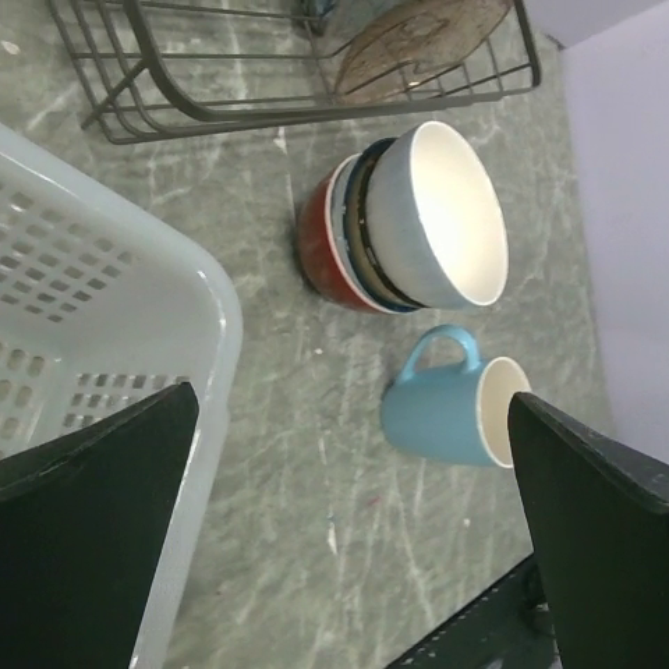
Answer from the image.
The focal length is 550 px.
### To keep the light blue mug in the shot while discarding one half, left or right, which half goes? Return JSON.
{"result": "left"}

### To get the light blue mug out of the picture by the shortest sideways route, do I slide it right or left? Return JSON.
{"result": "right"}

